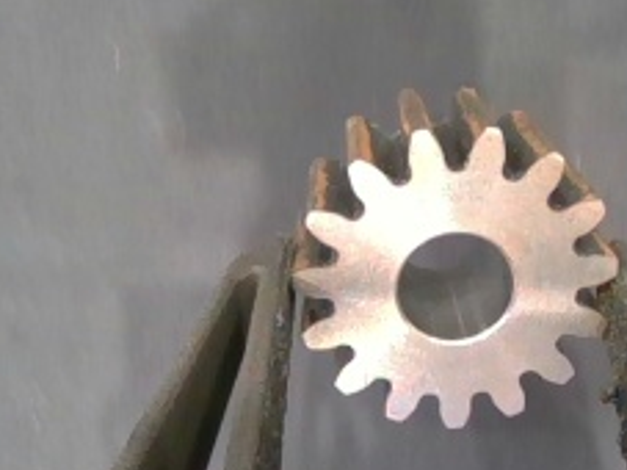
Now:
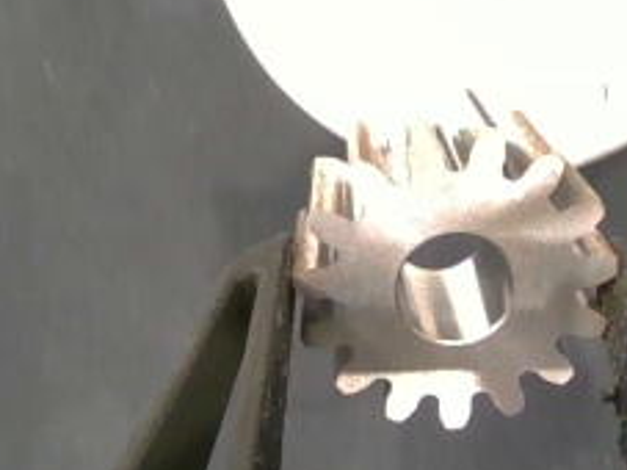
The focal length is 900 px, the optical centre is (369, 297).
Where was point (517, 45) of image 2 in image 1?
out of view
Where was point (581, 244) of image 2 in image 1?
on the gripper
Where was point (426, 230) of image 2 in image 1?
moved
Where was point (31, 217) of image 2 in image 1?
out of view
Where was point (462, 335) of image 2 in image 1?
moved
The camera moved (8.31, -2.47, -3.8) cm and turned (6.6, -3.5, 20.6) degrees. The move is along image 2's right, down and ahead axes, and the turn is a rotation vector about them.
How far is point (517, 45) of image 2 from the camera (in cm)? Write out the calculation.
In image 1: out of view, so can't triangulate
Estimated depth ≈ 21.1 cm
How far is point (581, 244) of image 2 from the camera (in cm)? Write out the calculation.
In image 1: it moves with the camera, so can't triangulate
Estimated depth ≈ 11.2 cm
